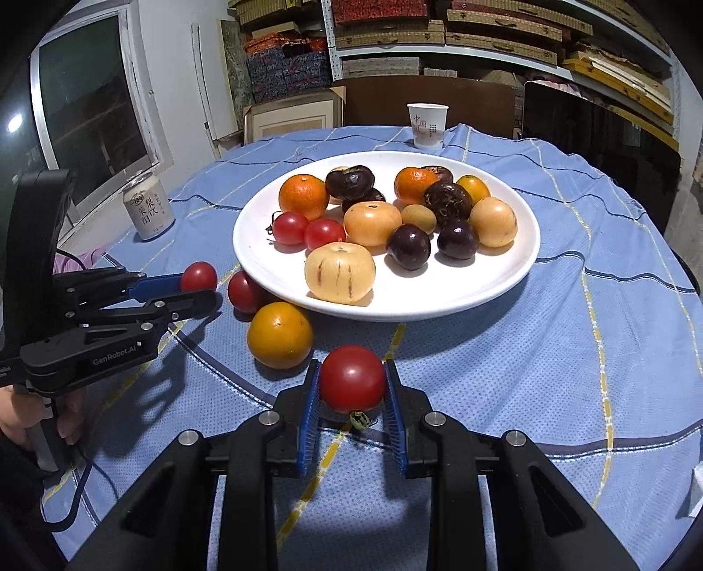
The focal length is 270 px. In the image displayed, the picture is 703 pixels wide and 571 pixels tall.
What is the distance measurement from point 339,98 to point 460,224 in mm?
1303

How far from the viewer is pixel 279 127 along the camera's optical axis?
1246mm

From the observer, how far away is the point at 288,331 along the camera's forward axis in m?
0.136

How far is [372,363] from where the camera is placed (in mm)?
112

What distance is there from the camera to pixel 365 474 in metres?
0.107

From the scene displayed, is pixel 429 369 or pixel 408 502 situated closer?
pixel 408 502

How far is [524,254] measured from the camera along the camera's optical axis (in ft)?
0.529

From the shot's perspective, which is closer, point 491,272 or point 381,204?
point 491,272

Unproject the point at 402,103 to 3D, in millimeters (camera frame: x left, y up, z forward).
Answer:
(-236, 935, 1031)

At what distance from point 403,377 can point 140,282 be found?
0.192 metres

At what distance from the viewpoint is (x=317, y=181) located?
226 millimetres

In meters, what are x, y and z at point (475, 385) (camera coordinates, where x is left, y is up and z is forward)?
(-0.065, -0.046, 0.129)

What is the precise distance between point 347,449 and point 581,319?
0.182 meters

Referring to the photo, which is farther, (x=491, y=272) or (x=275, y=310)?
(x=491, y=272)

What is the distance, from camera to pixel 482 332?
0.500ft

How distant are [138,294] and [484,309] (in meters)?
0.246

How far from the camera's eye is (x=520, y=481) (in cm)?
4.6
